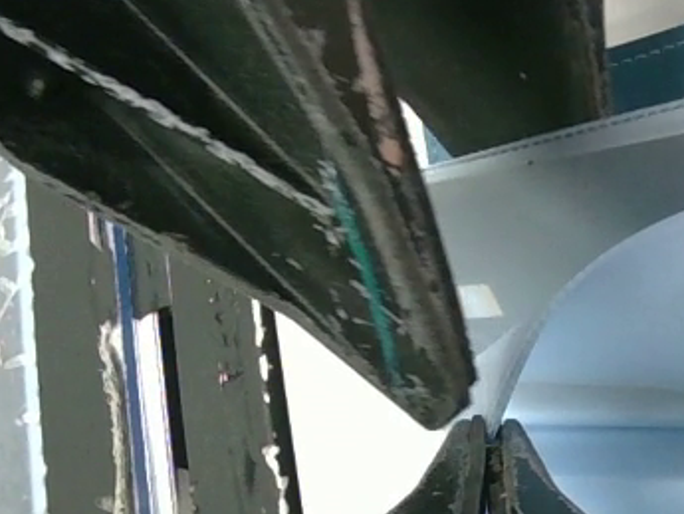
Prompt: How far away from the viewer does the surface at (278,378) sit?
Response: Looks like 0.243 m.

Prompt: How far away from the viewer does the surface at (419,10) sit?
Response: Looks like 0.148 m.

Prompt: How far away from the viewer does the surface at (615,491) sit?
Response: Looks like 0.160 m.

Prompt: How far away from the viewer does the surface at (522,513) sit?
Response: Looks like 0.095 m.

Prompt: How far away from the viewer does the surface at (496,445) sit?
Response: Looks like 0.125 m.

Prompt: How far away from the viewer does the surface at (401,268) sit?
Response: Looks like 0.110 m.

